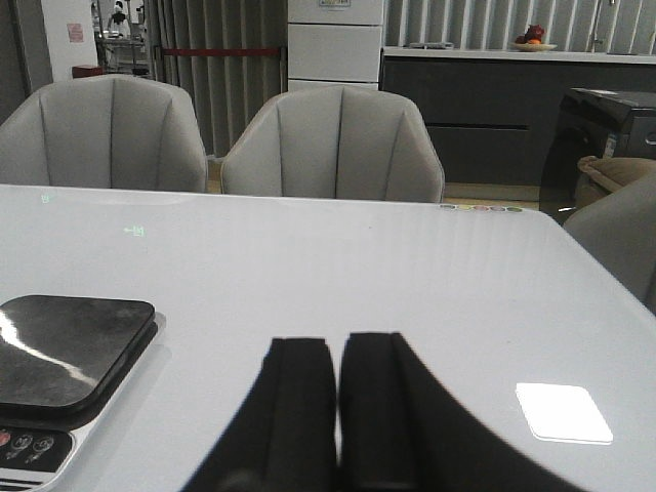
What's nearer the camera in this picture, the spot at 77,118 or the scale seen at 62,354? That's the scale seen at 62,354.
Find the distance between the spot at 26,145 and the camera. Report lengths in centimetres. About 110.8 centimetres from the camera.
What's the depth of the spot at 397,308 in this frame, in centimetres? I'd say 54.3 centimetres.
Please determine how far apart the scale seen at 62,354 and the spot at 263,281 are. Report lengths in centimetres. About 24.5 centimetres apart.
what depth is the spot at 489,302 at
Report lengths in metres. 0.560 metres.
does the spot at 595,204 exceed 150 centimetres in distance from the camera no
